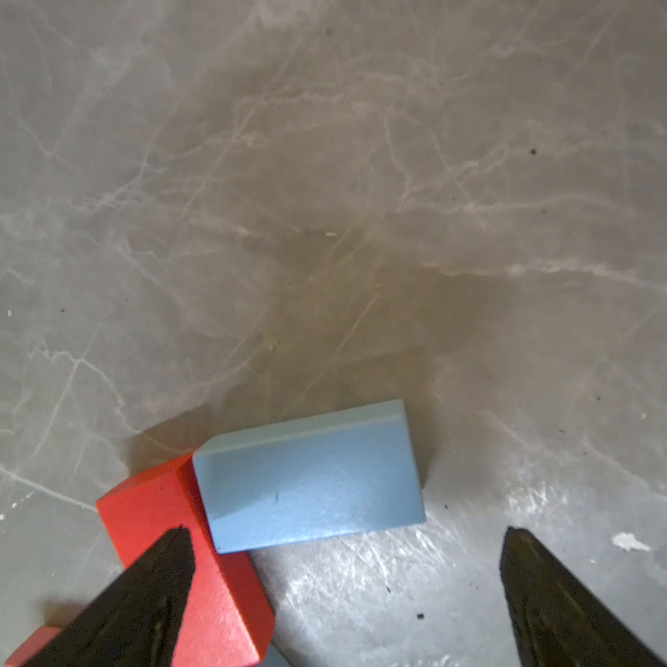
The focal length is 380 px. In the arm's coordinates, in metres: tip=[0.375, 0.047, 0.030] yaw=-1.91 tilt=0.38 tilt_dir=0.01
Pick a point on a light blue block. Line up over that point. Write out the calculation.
Light blue block: pixel (308, 479)
Spot straight below the gripper: (345, 530)
Offset right in the picture: about -0.010 m
Offset up in the picture: about 0.012 m
Picture right, in the arm's axes = (cos(yaw), sin(yaw)) = (cos(-1.91), sin(-1.91)) = (-0.333, -0.943)
Picture up, in the arm's axes = (-sin(yaw), cos(yaw)) = (0.943, -0.333)
Move = offset right * picture right + offset up * picture up = -0.010 * (-0.333, -0.943) + 0.012 * (0.943, -0.333) = (0.015, 0.005) m
New position = tip + move = (0.375, 0.047) + (0.015, 0.005) = (0.390, 0.052) m
Distance to move = sqrt(0.015^2 + 0.005^2) = 0.016 m
Lined up already (within 0.02 m)? 0.016 < 0.02, so yes
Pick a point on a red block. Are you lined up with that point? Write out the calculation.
Red block: pixel (210, 606)
Spot straight below the gripper: (345, 530)
Offset right in the picture: about -0.040 m
Offset up in the picture: about -0.026 m
Picture right, in the arm's axes = (cos(yaw), sin(yaw)) = (cos(-1.91), sin(-1.91)) = (-0.333, -0.943)
Picture up, in the arm's axes = (-sin(yaw), cos(yaw)) = (0.943, -0.333)
Move = offset right * picture right + offset up * picture up = -0.040 * (-0.333, -0.943) + (-0.026) * (0.943, -0.333) = (-0.011, 0.046) m
New position = tip + move = (0.375, 0.047) + (-0.011, 0.046) = (0.364, 0.093) m
Distance to move = sqrt((-0.011)^2 + 0.046^2) = 0.047 m
Lined up (within 0.02 m)? 0.047 >= 0.02, so no
